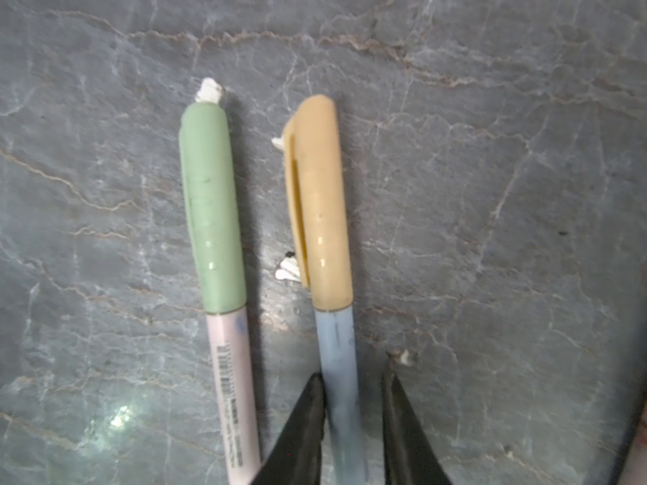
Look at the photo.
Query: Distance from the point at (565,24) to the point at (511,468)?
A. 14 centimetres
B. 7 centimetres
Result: A
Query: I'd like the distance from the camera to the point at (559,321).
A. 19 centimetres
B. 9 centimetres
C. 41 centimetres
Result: B
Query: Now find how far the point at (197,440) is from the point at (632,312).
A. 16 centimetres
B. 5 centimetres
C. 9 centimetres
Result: A
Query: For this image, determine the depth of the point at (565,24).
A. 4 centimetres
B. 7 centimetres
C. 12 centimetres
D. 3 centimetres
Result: B
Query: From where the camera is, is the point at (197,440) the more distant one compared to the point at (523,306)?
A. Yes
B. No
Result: A
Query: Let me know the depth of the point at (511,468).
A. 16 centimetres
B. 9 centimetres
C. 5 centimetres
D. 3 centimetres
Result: B
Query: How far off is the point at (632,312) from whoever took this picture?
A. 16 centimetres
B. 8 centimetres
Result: B
